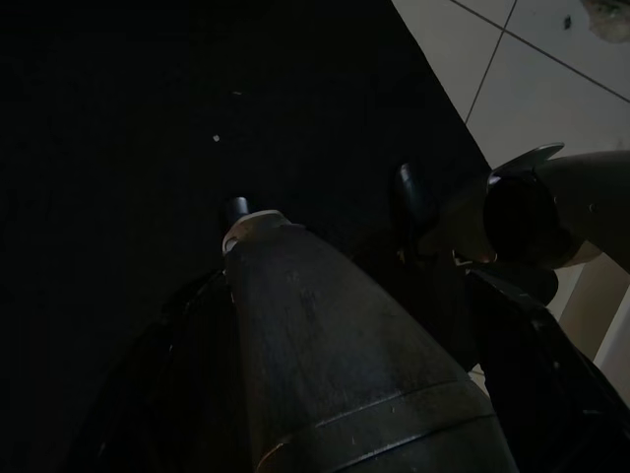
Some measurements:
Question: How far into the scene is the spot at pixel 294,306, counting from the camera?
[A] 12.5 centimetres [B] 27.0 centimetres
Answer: [A] 12.5 centimetres

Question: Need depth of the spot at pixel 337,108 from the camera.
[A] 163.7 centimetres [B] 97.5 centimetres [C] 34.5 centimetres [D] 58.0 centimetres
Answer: [D] 58.0 centimetres

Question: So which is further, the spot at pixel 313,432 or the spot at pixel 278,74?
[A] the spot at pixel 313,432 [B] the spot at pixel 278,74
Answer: [B] the spot at pixel 278,74

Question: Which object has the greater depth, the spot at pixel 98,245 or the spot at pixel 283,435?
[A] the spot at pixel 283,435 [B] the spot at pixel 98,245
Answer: [B] the spot at pixel 98,245

